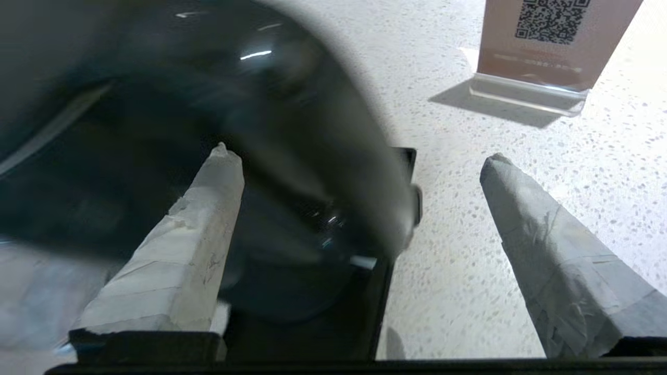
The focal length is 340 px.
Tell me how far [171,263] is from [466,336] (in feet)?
0.716

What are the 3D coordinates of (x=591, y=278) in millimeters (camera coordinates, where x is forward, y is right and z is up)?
(71, 55, -19)

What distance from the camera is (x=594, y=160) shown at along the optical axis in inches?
10.21

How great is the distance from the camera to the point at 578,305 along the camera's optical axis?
0.070 metres

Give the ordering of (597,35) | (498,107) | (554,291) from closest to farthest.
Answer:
1. (554,291)
2. (597,35)
3. (498,107)

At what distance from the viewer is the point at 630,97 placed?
0.896 ft

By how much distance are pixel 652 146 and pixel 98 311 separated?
35.0cm

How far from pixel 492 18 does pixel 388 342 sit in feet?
0.869

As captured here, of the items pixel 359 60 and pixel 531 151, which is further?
pixel 359 60

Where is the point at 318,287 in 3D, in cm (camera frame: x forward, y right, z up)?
(26.1, -1.3, -7.6)

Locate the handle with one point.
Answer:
(338, 157)

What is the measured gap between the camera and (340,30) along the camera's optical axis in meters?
0.396

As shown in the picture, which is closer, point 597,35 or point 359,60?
point 597,35

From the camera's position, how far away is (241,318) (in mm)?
281

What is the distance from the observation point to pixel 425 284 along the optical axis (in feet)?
0.824

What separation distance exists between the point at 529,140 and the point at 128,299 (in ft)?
0.994

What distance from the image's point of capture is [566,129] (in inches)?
10.85

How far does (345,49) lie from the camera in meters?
0.382
